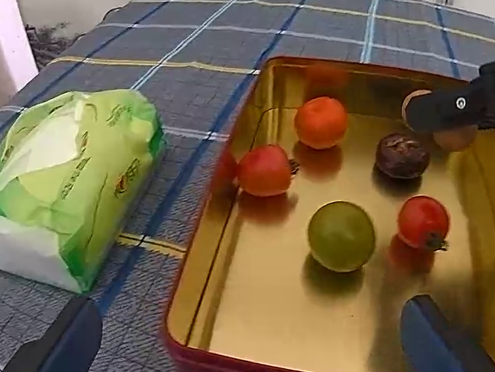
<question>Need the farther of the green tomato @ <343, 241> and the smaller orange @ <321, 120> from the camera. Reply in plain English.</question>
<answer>That would be the smaller orange.</answer>
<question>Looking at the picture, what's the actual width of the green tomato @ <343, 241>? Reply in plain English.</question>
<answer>3.6 cm, roughly.</answer>
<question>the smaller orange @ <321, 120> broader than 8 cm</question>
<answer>No.</answer>
